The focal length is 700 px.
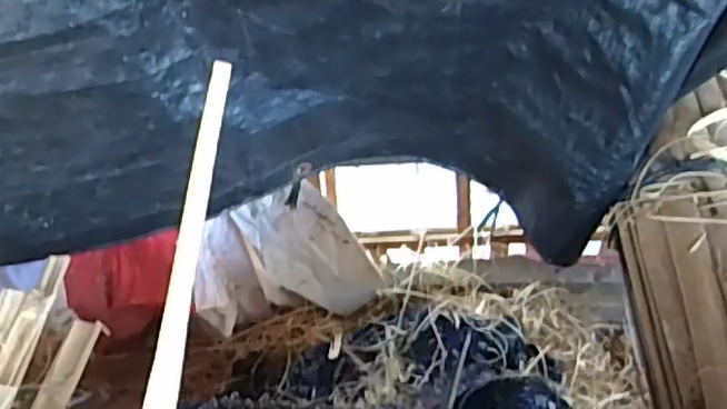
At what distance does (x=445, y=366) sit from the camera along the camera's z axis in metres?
1.115

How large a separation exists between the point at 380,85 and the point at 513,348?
53.4 cm

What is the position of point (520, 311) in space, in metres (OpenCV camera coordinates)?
(0.279, 0.190, 1.242)

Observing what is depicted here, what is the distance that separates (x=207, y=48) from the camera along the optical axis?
75.1cm

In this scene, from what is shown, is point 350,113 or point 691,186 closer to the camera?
point 691,186

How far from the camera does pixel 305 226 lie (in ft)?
3.955

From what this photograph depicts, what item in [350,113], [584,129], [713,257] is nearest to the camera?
[713,257]

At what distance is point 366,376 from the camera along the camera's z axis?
3.732 feet

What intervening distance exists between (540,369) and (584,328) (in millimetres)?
147

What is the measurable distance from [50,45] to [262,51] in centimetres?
21.4

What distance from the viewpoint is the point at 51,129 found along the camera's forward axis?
753 mm

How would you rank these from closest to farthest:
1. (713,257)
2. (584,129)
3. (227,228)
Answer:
(713,257) → (584,129) → (227,228)

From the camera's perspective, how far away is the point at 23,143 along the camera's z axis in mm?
762

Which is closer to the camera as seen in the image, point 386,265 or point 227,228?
point 227,228

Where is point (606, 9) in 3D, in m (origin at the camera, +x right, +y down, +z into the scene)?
(0.237, -0.190, 0.682)

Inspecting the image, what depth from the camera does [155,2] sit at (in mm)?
687

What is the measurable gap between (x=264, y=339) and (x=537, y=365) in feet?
1.555

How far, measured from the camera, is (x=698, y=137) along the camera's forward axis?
736 mm

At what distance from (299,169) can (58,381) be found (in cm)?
40.3

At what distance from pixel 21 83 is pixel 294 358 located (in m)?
0.665

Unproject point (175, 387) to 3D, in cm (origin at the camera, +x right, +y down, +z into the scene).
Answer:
(-10.5, 10.2, 38.9)

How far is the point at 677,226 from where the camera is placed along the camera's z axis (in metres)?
0.701

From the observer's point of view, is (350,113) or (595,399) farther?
(595,399)
